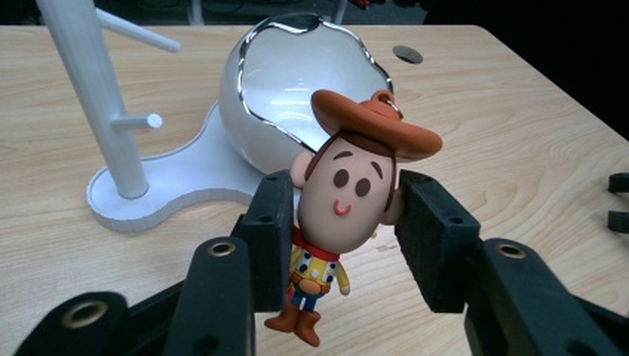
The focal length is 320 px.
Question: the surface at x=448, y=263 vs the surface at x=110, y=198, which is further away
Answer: the surface at x=110, y=198

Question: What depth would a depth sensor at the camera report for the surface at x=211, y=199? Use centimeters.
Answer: 25.8 cm

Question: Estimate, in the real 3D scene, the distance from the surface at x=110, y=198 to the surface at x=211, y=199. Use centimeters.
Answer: 6.9 cm

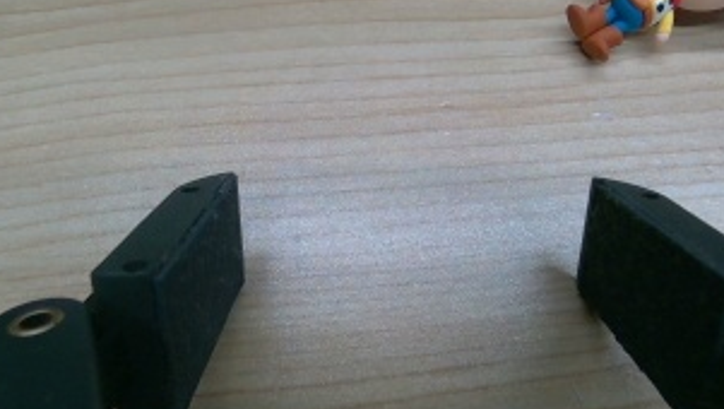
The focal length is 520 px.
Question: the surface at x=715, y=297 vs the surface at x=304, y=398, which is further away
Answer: the surface at x=304, y=398

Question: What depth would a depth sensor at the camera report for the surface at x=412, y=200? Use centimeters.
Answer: 11.4 cm

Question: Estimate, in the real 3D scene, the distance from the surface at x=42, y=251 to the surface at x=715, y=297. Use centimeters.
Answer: 11.7 cm

